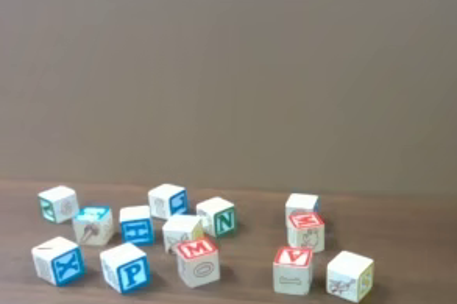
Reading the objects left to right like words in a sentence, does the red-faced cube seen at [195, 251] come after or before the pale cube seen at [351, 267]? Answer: Before.
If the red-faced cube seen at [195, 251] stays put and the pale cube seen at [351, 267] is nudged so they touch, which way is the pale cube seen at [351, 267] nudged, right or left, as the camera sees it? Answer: Left.
